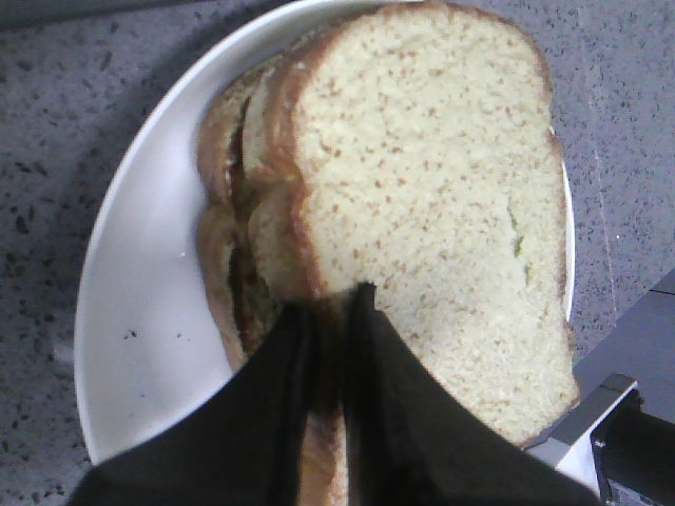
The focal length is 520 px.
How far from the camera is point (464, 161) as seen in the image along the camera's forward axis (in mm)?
139

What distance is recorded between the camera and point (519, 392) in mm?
160

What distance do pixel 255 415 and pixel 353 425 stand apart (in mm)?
36

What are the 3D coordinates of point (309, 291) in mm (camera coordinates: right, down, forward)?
(-6, 14, 115)

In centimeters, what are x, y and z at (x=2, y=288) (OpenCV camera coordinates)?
(-7.7, 1.3, 11.9)

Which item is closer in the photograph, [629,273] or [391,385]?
[391,385]

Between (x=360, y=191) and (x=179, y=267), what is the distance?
2.10 inches

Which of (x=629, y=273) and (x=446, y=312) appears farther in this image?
(x=629, y=273)

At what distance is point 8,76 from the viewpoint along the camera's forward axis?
11.6 cm

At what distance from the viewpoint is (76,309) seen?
128 millimetres

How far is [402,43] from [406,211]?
0.040 metres

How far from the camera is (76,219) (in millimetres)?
126

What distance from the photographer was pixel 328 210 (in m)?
0.118

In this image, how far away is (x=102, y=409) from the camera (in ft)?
0.410

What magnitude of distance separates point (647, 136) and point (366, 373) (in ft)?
0.842

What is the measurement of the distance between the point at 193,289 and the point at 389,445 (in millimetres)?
85

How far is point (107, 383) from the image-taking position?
127mm

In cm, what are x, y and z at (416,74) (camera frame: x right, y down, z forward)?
(1.9, -3.8, 12.8)

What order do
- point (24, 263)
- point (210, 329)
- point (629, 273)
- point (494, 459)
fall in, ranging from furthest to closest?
point (629, 273), point (210, 329), point (24, 263), point (494, 459)

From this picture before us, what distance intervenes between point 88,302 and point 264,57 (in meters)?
0.072

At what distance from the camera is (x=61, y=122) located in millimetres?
123

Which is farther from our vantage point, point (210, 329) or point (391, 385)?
point (210, 329)

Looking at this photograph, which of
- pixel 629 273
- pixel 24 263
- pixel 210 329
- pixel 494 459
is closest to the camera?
pixel 494 459
